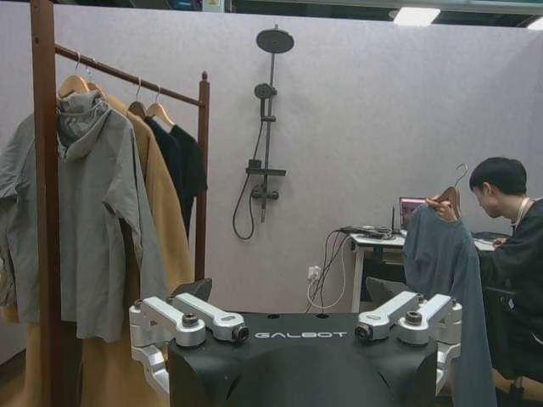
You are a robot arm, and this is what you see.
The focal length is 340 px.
the spot at pixel x=403, y=90 distance from the spot at pixel x=291, y=270 (feet):
4.9
the spot at pixel x=291, y=270 range from camera (feet):
8.1
distance camera to the spot at pixel x=21, y=176 (feet):
3.1
